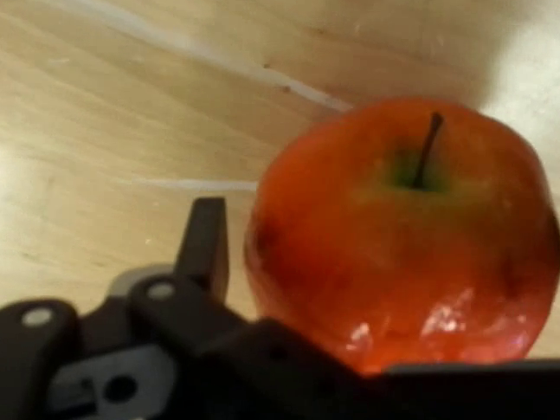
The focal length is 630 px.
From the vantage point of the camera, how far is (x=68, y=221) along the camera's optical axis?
20.0 cm

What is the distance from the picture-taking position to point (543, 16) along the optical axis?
6.35 inches

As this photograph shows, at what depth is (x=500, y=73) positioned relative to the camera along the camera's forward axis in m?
0.169

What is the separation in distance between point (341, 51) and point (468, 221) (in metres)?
0.064

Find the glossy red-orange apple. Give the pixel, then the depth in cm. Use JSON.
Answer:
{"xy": [407, 260], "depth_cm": 12.4}

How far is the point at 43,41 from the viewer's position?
174 millimetres

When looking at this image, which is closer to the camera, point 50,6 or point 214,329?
point 214,329

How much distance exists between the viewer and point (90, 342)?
10.6 centimetres

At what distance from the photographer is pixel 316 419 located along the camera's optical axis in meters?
0.075

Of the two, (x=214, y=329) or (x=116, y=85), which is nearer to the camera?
(x=214, y=329)

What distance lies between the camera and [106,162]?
190mm

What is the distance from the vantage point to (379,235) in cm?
12.6

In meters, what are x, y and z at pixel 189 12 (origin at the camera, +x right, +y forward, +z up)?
(-0.023, 0.166, 0.051)

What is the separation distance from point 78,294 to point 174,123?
7.2cm

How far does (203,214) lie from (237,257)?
5.9 centimetres

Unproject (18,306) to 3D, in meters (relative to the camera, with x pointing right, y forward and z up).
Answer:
(-0.043, 0.108, -0.016)

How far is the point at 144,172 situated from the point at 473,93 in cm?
9.7

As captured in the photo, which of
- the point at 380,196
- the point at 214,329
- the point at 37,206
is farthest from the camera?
the point at 37,206
